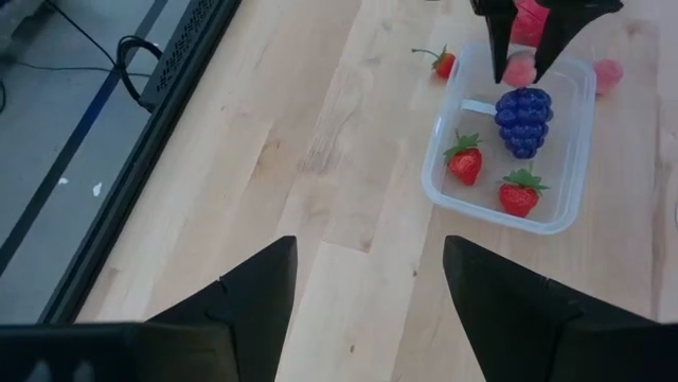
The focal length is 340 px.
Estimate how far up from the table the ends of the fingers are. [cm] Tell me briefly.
The fingertips are 21 cm off the table.
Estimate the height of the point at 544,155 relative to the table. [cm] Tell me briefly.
The point at 544,155 is 0 cm above the table.
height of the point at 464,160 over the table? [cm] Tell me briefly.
The point at 464,160 is 3 cm above the table.
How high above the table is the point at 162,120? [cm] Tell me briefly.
Measured up from the table, the point at 162,120 is at 2 cm.
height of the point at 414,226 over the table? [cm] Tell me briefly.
Measured up from the table, the point at 414,226 is at 0 cm.
